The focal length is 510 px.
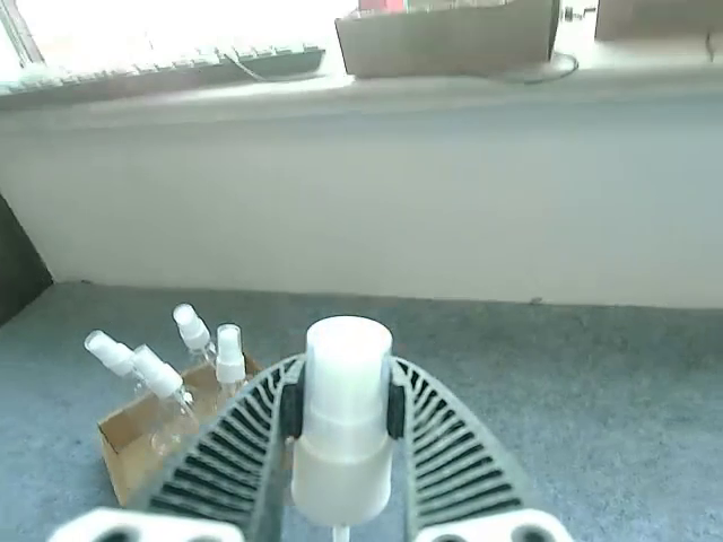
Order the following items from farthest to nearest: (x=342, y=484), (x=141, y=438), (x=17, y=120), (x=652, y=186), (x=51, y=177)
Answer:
1. (x=51, y=177)
2. (x=17, y=120)
3. (x=141, y=438)
4. (x=652, y=186)
5. (x=342, y=484)

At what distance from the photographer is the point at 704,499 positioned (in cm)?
37.4

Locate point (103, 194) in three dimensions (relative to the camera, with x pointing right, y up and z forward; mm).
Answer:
(-347, 98, 655)

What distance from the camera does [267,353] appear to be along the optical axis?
58.4 cm

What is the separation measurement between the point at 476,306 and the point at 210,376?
297mm

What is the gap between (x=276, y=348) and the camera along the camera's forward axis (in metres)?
0.59

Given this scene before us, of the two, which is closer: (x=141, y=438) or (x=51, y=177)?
(x=141, y=438)

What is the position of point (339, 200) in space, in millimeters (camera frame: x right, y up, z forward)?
(-39, 79, 564)

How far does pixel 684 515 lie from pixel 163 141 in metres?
0.60

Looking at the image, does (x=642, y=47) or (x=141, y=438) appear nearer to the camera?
(x=642, y=47)

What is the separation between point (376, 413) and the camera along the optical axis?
0.396 ft

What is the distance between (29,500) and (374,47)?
521 millimetres

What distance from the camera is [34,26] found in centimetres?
77.6

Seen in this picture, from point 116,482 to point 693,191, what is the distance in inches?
22.09

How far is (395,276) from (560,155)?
9.12 inches

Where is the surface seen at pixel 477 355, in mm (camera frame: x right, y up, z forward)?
(107, -87, 528)

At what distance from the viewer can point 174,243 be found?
0.67 m

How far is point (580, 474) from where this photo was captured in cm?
40.9

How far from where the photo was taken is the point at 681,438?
1.360 feet

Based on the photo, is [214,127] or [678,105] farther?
[214,127]

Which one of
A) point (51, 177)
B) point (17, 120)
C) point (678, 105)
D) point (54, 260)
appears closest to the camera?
point (678, 105)

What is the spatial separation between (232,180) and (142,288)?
0.26 m

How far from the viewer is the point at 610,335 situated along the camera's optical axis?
512 mm
